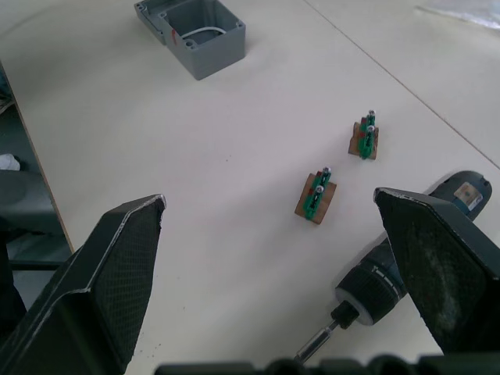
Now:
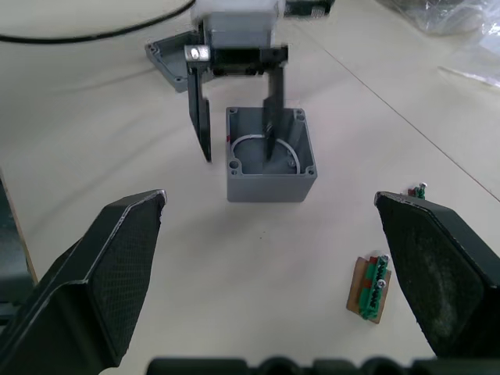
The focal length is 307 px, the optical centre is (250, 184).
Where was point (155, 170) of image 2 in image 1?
[141, 109]
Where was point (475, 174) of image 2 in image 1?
[430, 103]
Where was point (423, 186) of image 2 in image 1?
[372, 112]
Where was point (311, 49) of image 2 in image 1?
out of view
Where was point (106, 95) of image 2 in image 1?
[103, 51]
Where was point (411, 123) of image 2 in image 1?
[376, 60]
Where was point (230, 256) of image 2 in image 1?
[199, 173]
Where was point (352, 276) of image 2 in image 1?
[300, 187]
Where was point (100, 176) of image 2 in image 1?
[97, 115]
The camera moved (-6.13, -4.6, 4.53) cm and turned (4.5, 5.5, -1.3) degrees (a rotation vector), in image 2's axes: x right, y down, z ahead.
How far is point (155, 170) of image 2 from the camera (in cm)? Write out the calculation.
In image 1: (141, 109)
Lens distortion: small
Without the rotation = (141, 109) rotated by (-4.5, -5.5, 1.3) degrees = (110, 129)
Disparity in x = 110 - 155 = -45 px
Pixels from centre = 110 - 250 = -140 px
Depth = (focal length * move right - pixels from centre * move ahead) / disparity = (307 * (-6.13) - (-140) * 4.53) / (-45) = (-1881.91 - (-634.2)) / (-45) = -1247.71 / (-45) = 27.7 cm
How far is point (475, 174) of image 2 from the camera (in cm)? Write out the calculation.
In image 1: (430, 103)
Lens distortion: small
Without the rotation = (430, 103) rotated by (-4.5, -5.5, 1.3) degrees = (391, 135)
Disparity in x = 391 - 475 = -84 px
Pixels from centre = 391 - 250 = 141 px
Depth = (focal length * move right - pixels from centre * move ahead) / disparity = (307 * (-6.13) - 141 * 4.53) / (-84) = (-1881.91 - 638.73) / (-84) = -2520.64 / (-84) = 30.0 cm
